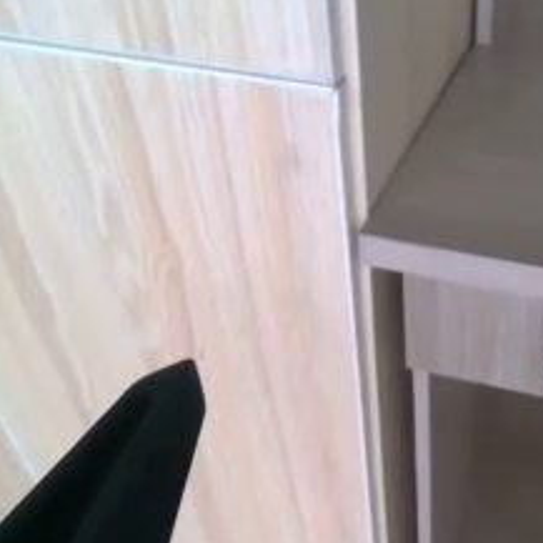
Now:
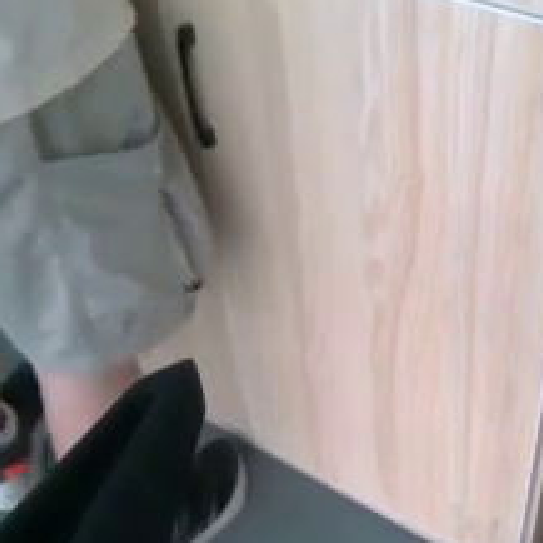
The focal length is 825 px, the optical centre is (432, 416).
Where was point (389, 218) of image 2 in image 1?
[154, 303]
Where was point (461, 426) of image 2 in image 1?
[288, 498]
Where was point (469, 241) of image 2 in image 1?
[246, 315]
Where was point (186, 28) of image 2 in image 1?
out of view
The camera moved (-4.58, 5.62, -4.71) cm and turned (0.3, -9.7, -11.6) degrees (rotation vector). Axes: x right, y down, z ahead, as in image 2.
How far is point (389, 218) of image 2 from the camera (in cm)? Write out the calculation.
In image 1: (154, 303)
Lens distortion: small
Without the rotation = (154, 303) rotated by (-0.3, 9.7, 11.6) degrees = (328, 274)
Shift in x = 328 - 389 = -61 px
Pixels from centre = 328 - 432 = -104 px
Depth = (focal length * move right - pixels from centre * move ahead) / shift = (825 * (-4.58) - (-104) * (-4.71)) / (-61) = (-3778.5 - 489.84) / (-61) = -4268.34 / (-61) = 70.0 cm
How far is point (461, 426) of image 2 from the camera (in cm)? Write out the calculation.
In image 1: (288, 498)
Lens distortion: small
Without the rotation = (288, 498) rotated by (-0.3, 9.7, 11.6) degrees = (414, 485)
Shift in y = 485 - 426 = 59 px
Pixels from centre = 485 - 416 = 69 px
Depth = (focal length * move down - pixels from centre * move ahead) / shift = (825 * 5.62 - 69 * (-4.71)) / 59 = (4636.5 - (-324.99)) / 59 = 4961.49 / 59 = 84.1 cm
